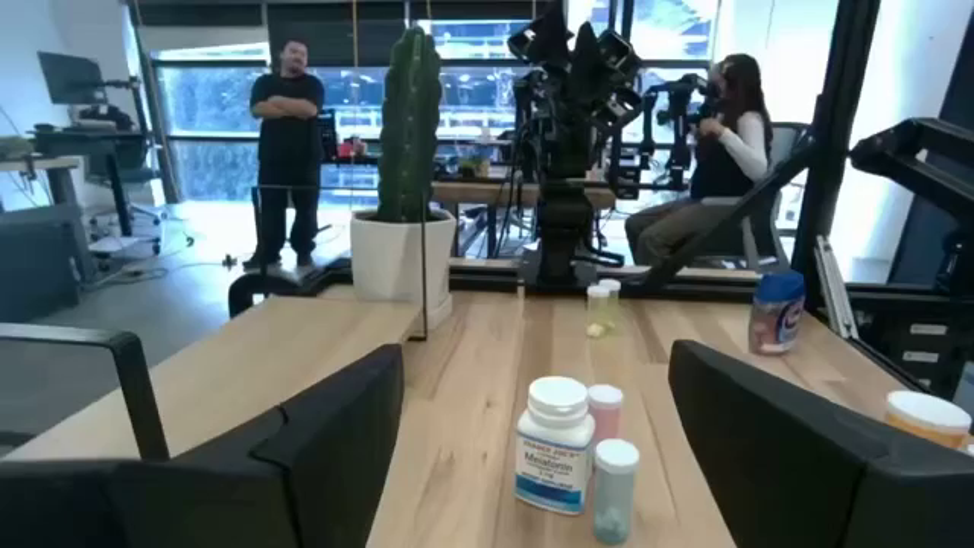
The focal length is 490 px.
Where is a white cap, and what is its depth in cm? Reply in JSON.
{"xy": [617, 454], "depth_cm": 29.7}
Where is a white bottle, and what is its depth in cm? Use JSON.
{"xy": [556, 423], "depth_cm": 31.2}
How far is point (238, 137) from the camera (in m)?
4.49
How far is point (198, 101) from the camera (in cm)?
439.7
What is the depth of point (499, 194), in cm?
212.8
